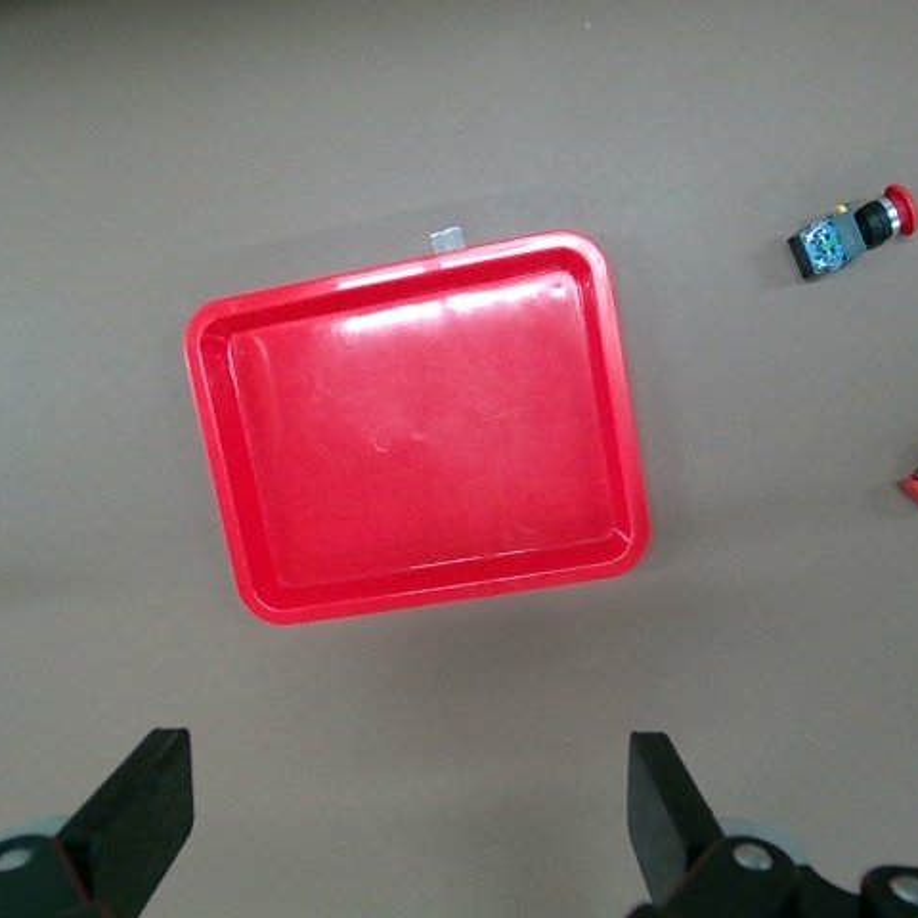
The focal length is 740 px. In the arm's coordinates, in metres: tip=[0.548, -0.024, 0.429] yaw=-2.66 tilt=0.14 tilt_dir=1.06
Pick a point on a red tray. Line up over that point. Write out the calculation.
Red tray: at (421, 431)
Going straight down, the gripper lands at: (508, 456)
Offset right in the image ≈ -0.069 m
Offset up in the image ≈ 0.020 m
Image right, in the arm's axes = (cos(yaw), sin(yaw)) = (cos(-2.66), sin(-2.66)) = (-0.886, -0.463)
Image up, in the arm's axes = (-sin(yaw), cos(yaw)) = (0.463, -0.886)
Move = offset right · image right + offset up · image up = -0.069 · (-0.886, -0.463) + 0.020 · (0.463, -0.886) = (0.070, 0.014) m
Goal = tip + move = (0.548, -0.024) + (0.070, 0.014) = (0.618, -0.010) m
Distance to move = √(0.070² + 0.014²) = 0.071 m
Lined up before moving (within 0.02 m)? 0.071 ≥ 0.02, so no
